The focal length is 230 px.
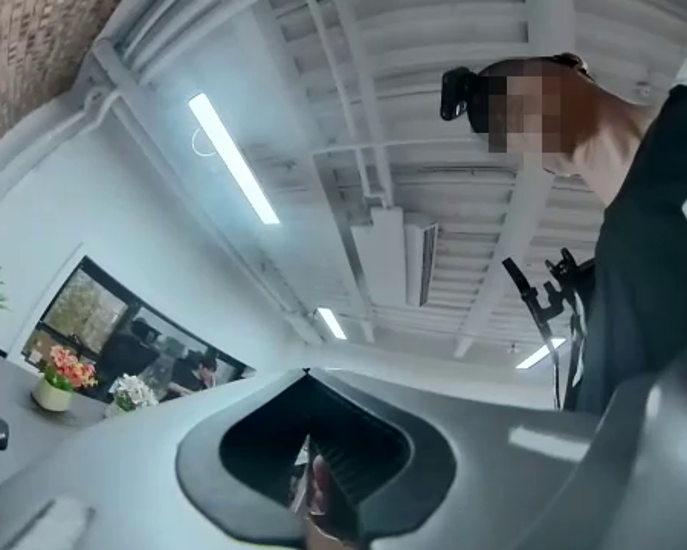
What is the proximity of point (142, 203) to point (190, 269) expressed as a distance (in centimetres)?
107.1

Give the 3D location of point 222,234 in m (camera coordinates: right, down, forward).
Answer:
(-1.446, -0.484, 2.490)

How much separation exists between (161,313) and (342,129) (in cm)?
296.3

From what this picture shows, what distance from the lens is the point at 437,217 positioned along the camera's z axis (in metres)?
2.216

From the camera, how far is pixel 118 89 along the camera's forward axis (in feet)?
3.103

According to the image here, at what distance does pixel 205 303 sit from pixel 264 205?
207.0 cm

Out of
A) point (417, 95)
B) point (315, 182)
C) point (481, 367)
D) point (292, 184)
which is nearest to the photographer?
point (417, 95)

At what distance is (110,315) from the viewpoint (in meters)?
1.845

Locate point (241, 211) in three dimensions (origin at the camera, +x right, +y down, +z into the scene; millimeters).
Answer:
(-1344, -853, 2814)

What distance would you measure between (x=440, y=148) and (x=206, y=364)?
10.846ft

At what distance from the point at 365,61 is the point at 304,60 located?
547 mm

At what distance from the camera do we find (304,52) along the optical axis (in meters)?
1.226

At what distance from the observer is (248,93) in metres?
1.530

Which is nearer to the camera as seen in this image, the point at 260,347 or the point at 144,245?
the point at 144,245

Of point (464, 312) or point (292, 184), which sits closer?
point (292, 184)

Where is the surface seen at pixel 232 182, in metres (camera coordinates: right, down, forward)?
(-1.294, -1.108, 2.408)

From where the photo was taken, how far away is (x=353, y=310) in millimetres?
4344

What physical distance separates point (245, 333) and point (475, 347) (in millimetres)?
4387

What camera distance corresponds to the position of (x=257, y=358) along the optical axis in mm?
4347

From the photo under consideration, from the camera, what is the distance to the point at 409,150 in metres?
1.727

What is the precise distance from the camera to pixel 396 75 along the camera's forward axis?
128.1 centimetres

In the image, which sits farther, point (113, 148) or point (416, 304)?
point (416, 304)

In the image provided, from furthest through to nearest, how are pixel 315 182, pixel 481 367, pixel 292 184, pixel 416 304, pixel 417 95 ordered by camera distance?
pixel 481 367, pixel 416 304, pixel 292 184, pixel 315 182, pixel 417 95
